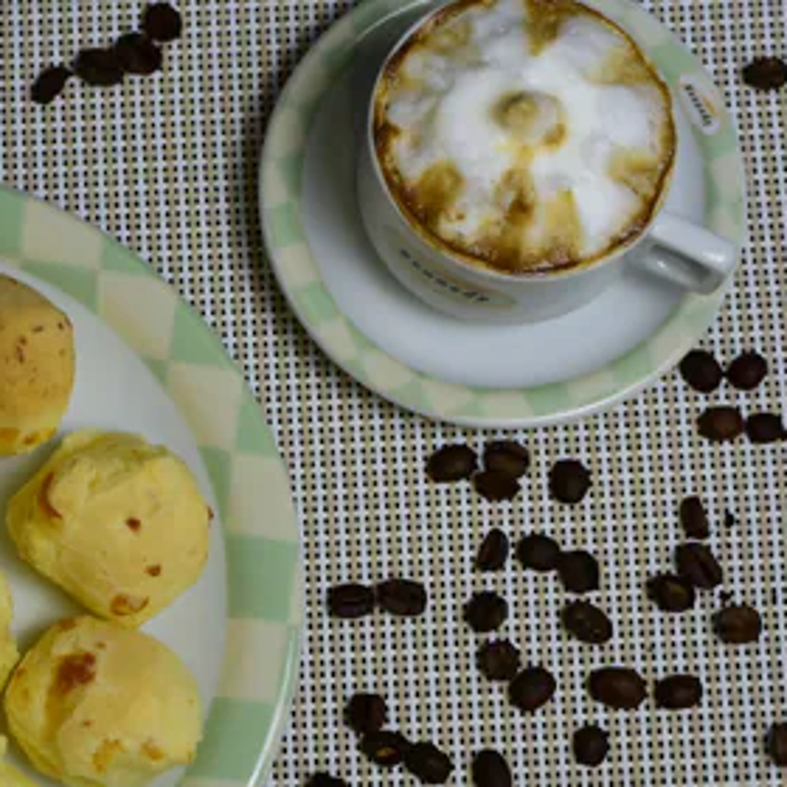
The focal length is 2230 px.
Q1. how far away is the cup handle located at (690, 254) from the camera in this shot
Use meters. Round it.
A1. 0.52m

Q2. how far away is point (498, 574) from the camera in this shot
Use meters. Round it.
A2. 0.57m

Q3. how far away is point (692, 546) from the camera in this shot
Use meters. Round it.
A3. 0.57m

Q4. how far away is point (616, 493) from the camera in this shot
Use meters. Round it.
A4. 0.57m

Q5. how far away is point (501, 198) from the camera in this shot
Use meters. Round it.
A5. 0.51m

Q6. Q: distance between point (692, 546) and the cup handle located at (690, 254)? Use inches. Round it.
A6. 3in

